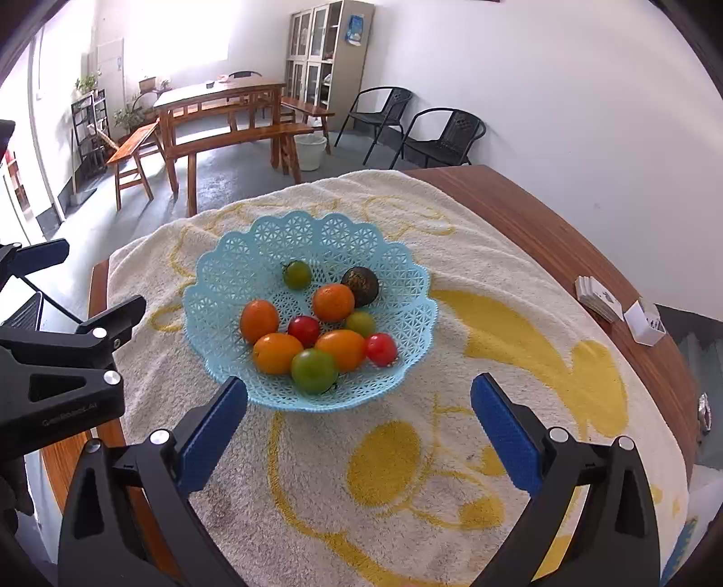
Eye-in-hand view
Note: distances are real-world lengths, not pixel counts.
From pixel (453, 90) to pixel (265, 380) it is 2568 millimetres.
The estimated distance from pixel (232, 329) to pixel (307, 319) is 69 millimetres.
Pixel (440, 414) is at a depth of 221 millimetres.
From the lens, pixel (232, 329) is about 231 millimetres away.
In this photo, of pixel (307, 319) and pixel (560, 313), the more distant one is pixel (560, 313).
The distance between the lens and pixel (172, 172) is 1584 millimetres.
The distance between the lens and pixel (453, 90) is 1779 millimetres.
